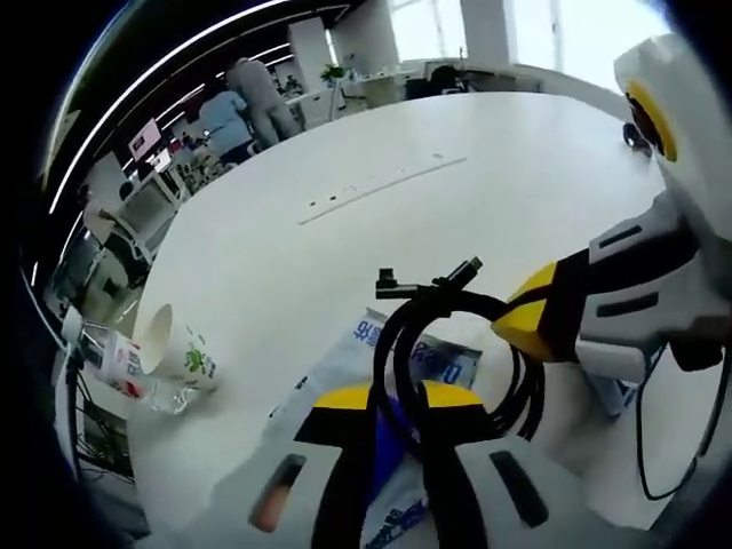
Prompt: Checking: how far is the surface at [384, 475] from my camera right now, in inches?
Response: 4.9 in

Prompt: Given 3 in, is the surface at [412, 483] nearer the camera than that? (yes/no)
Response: no

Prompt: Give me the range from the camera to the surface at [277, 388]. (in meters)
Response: 0.186 m

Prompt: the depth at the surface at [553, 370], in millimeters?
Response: 153 mm

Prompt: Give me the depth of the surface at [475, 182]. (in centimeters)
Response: 32.0 cm

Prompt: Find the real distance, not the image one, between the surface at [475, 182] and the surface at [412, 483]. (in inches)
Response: 14.2 in

